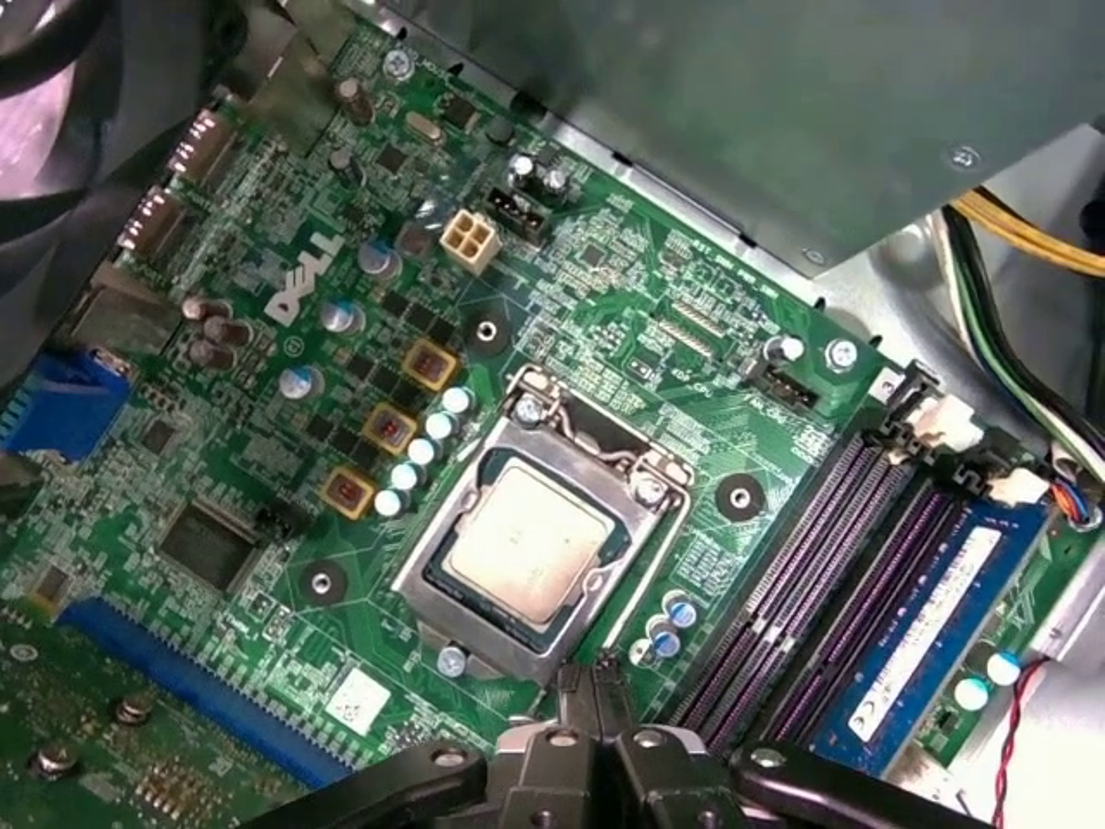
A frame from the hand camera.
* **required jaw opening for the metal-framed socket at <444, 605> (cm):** 4.6
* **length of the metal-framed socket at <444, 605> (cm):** 7.0
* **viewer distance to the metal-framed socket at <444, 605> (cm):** 16.6
